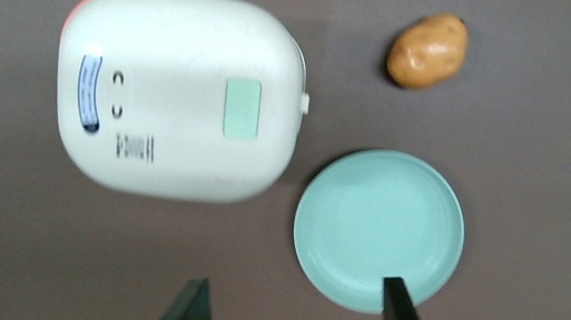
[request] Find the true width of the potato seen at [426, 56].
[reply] 9.1 cm
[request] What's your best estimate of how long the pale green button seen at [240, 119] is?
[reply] 4.4 cm
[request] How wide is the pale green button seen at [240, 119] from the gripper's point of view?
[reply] 2.5 cm
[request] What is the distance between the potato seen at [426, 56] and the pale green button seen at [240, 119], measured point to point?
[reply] 21.5 cm
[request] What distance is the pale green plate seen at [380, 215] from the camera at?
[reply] 51.5 cm
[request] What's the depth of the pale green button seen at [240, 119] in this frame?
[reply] 31.9 cm
